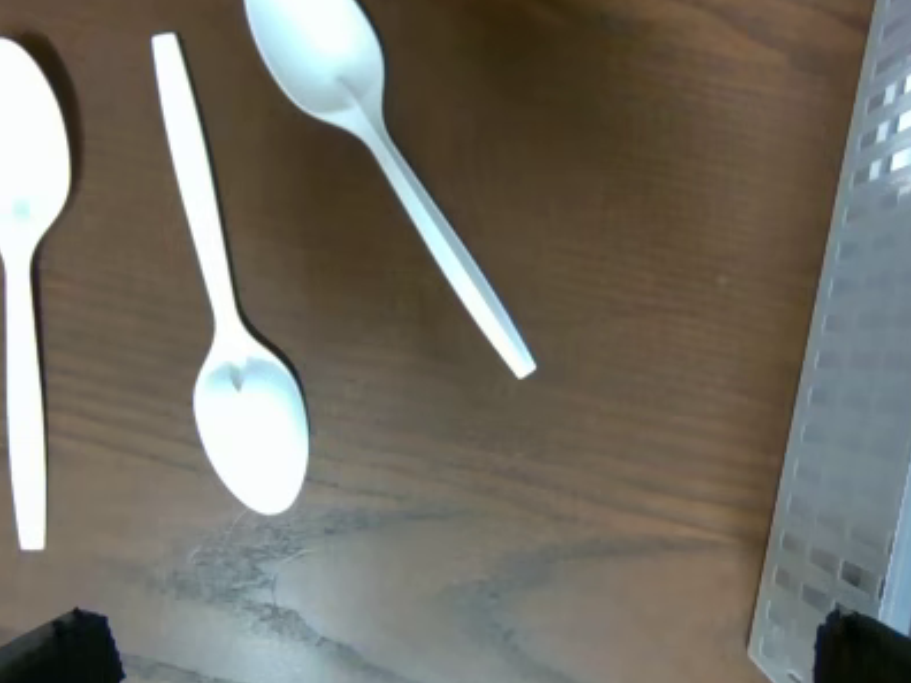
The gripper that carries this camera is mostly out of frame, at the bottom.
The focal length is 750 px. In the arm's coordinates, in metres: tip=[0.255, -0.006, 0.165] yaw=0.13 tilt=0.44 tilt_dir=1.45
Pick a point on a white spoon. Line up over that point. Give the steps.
White spoon: at (307, 19)
Going straight down, the gripper lands at: (398, 468)
Error right in the image ≈ -0.033 m
Error up in the image ≈ 0.156 m
Image right, in the arm's axes = (cos(yaw), sin(yaw)) = (cos(0.13), sin(0.13)) = (0.992, 0.130)
Image up, in the arm's axes = (-sin(yaw), cos(yaw)) = (-0.130, 0.992)
Move = error right × image right + error up × image up = -0.033 × (0.992, 0.130) + 0.156 × (-0.130, 0.992) = (-0.053, 0.150) m
New position = tip + move = (0.255, -0.006) + (-0.053, 0.150) = (0.202, 0.144) m
Length of the move = √((-0.053)² + 0.150²) = 0.159 m
Lined up already (within 0.02 m)? 0.159 ≥ 0.02, so no
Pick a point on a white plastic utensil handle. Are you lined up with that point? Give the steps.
White plastic utensil handle: at (26, 387)
Going straight down, the gripper lands at: (398, 468)
Error right in the image ≈ -0.127 m
Error up in the image ≈ 0.029 m
Image right, in the arm's axes = (cos(yaw), sin(yaw)) = (cos(0.13), sin(0.13)) = (0.992, 0.130)
Image up, in the arm's axes = (-sin(yaw), cos(yaw)) = (-0.130, 0.992)
Move = error right × image right + error up × image up = -0.127 × (0.992, 0.130) + 0.029 × (-0.130, 0.992) = (-0.130, 0.012) m
New position = tip + move = (0.255, -0.006) + (-0.130, 0.012) = (0.125, 0.006) m
Length of the move = √((-0.130)² + 0.012²) = 0.131 m
Lined up (within 0.02 m)? 0.131 ≥ 0.02, so no
